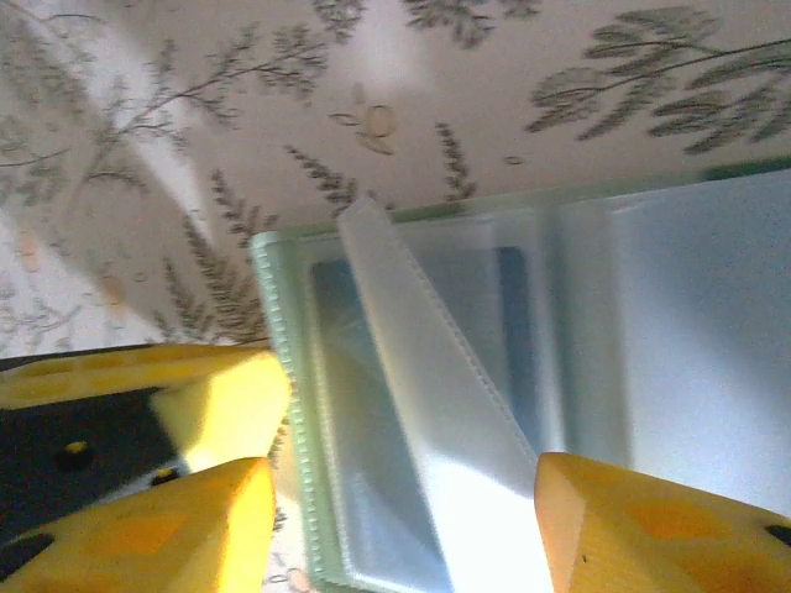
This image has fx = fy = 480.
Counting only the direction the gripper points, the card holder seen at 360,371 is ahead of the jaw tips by 38 mm.
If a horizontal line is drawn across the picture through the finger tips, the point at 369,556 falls below it.
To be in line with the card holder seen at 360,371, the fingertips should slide 11 mm to the left.
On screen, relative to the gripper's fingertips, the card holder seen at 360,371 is higher.
